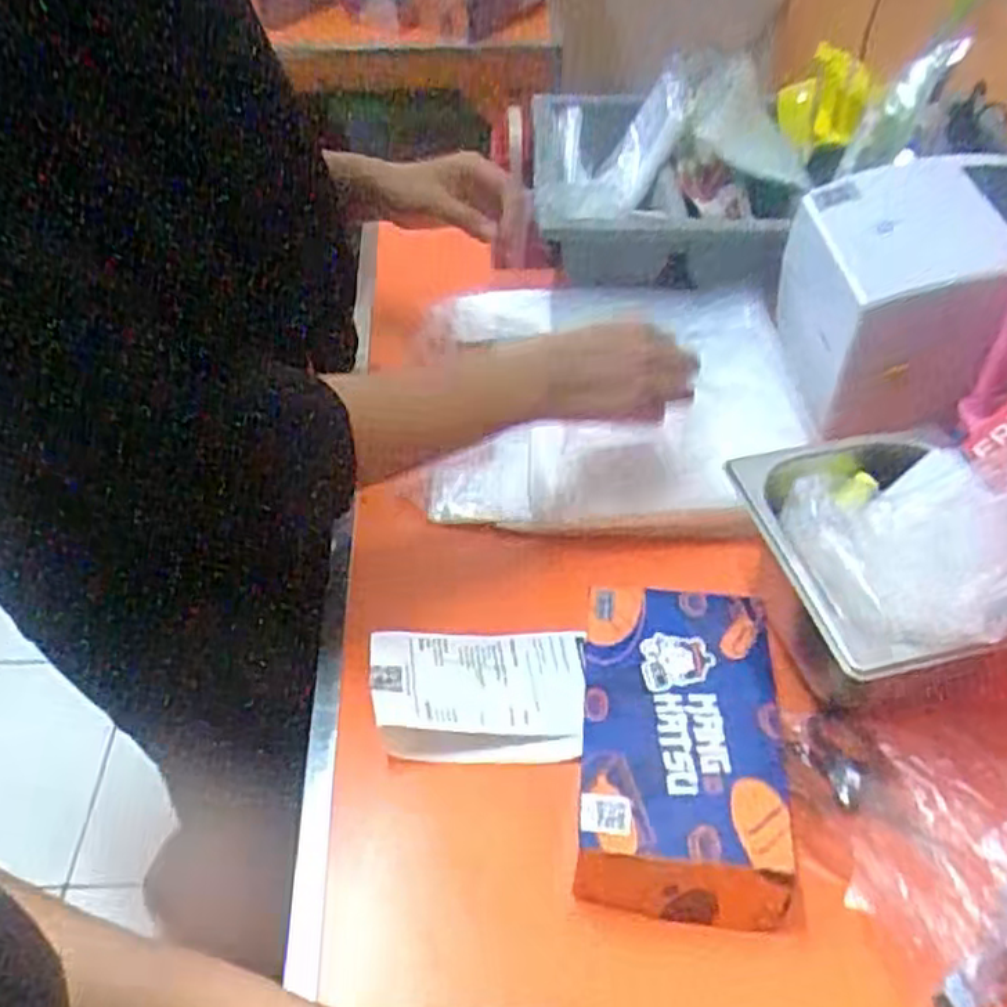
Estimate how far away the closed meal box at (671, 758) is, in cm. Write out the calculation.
Opposite edges: (697, 592), (684, 922)
True span ≈ 19.3 cm
Span in pixels = √((697 - 684)² + (922 - 592)²) = 330 px
Focal length ≈ 940 px
Distance = focal length · true span / span in pixels = 940 · 19.3 / 330 = 55.0 cm
